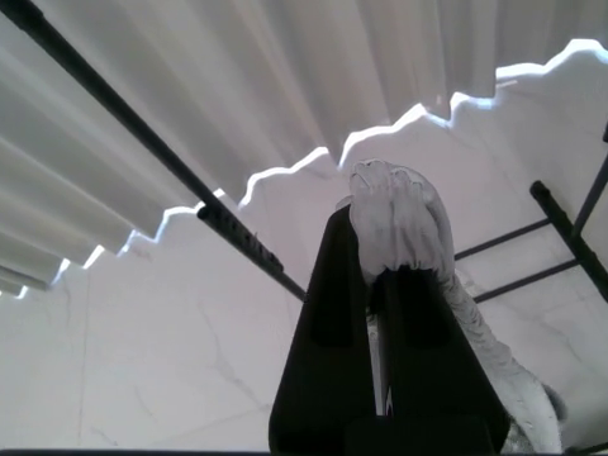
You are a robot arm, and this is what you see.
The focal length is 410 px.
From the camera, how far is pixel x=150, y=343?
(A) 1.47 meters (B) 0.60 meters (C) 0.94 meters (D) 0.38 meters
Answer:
A
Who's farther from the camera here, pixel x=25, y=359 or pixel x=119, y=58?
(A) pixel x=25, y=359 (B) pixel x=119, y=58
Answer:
A
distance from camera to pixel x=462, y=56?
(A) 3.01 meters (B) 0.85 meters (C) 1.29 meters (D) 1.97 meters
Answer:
C
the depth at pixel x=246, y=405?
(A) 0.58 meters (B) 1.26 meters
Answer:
B
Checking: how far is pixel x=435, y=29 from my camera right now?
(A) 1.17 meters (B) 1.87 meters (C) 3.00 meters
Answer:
A
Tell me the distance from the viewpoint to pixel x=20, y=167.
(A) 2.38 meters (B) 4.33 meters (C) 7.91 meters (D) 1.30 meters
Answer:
D
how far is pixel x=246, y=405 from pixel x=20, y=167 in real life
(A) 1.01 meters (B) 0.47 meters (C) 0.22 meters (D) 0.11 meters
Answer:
A
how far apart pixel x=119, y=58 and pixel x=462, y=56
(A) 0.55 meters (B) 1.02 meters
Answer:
B
